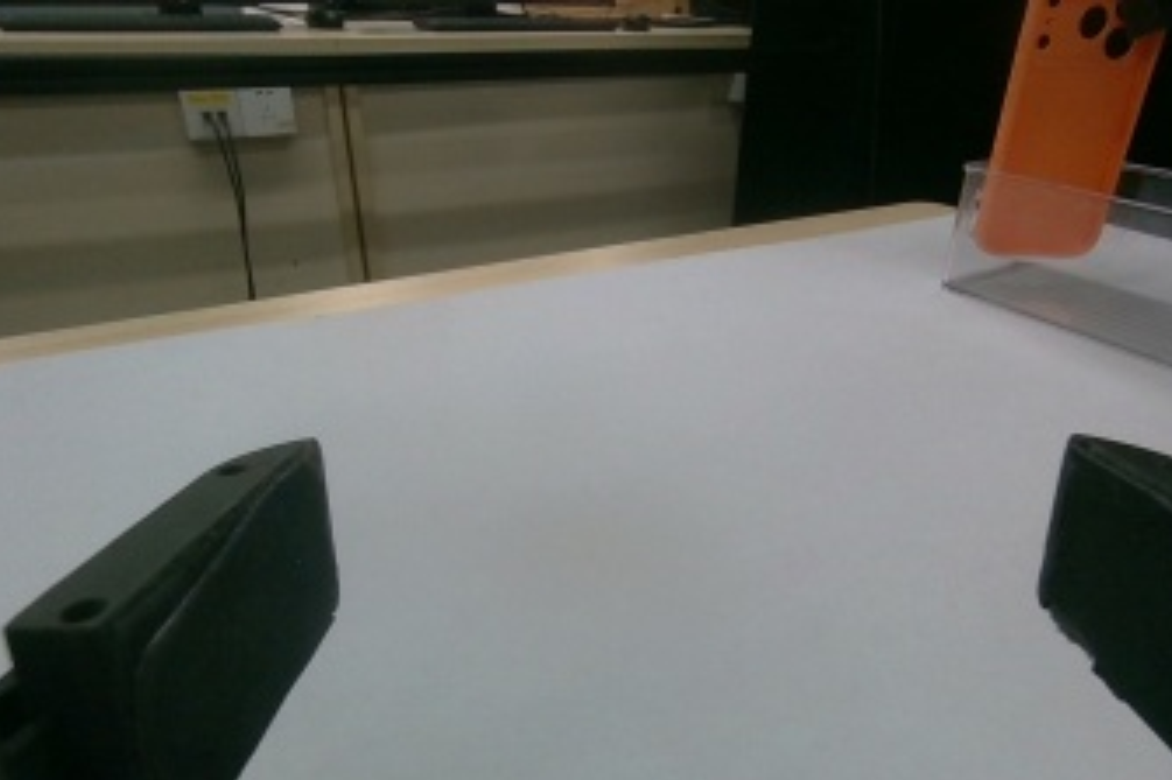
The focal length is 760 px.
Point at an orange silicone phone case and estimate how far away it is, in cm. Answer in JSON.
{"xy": [1079, 71], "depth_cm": 42.3}
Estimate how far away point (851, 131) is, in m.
1.45
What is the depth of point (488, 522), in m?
0.26
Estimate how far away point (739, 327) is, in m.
0.41
